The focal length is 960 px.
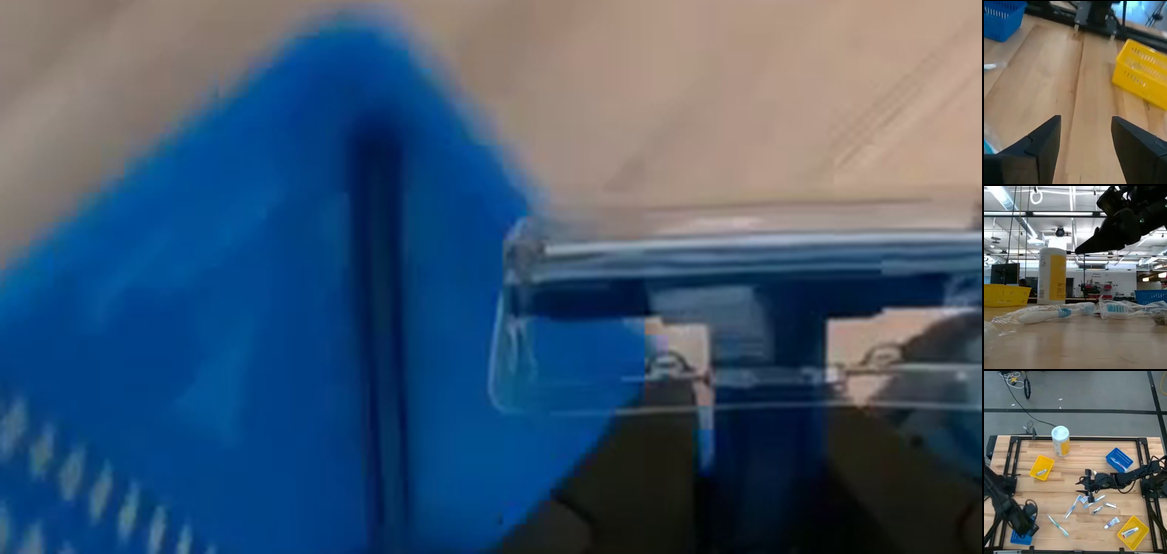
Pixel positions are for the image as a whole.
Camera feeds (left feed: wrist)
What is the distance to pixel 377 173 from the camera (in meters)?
0.21

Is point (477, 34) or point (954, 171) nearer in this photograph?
point (477, 34)

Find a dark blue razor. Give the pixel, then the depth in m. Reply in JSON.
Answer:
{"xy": [767, 312], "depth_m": 0.065}

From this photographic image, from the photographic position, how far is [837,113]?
0.23 m

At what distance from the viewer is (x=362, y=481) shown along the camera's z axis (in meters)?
0.23

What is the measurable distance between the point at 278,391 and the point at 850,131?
149 mm

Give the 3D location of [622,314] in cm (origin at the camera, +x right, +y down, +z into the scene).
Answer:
(0.9, 0.3, 6.7)

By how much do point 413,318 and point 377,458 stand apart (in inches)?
1.40

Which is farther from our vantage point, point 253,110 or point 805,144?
point 805,144

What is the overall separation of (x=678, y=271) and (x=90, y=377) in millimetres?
168

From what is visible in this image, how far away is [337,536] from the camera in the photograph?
0.24 metres

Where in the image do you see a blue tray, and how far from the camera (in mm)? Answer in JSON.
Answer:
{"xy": [144, 431], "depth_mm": 214}

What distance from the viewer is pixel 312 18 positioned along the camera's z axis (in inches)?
7.78

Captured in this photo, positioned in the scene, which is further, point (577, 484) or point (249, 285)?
point (249, 285)

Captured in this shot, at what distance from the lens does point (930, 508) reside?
6.8 centimetres

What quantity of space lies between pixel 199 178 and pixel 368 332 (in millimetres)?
48

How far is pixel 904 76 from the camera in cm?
22.6

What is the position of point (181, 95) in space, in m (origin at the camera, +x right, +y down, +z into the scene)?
(-0.059, -0.035, 0.199)

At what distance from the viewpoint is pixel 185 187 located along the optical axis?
0.659 ft
